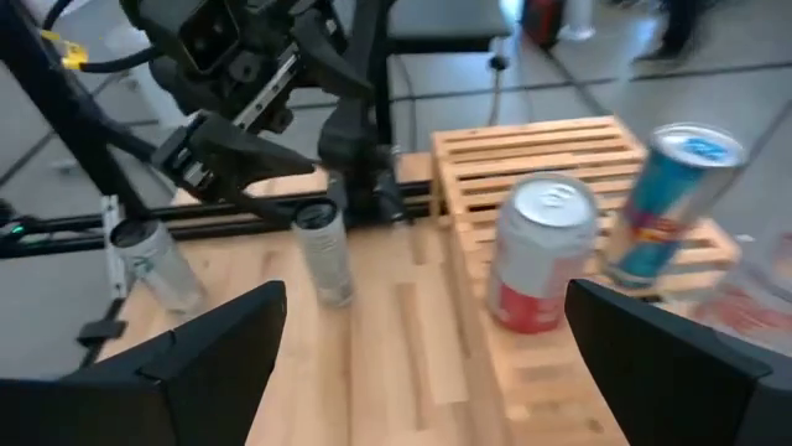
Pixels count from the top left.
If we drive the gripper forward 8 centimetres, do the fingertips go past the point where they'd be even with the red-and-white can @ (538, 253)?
No

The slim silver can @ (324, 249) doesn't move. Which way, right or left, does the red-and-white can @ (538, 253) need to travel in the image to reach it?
Left

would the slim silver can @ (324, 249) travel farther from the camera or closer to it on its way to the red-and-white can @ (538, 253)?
Closer

